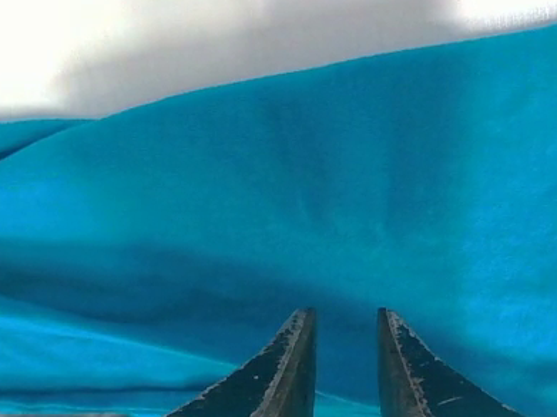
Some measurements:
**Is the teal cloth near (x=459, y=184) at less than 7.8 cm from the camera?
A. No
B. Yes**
A

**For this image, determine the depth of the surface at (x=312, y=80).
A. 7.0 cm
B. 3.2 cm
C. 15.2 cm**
C

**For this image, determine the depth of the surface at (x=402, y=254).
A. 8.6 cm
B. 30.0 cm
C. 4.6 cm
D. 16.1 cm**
D

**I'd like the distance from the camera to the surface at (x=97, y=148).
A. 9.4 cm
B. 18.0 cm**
B

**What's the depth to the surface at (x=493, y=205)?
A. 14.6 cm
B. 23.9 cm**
A

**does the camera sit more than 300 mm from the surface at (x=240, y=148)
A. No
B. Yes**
A

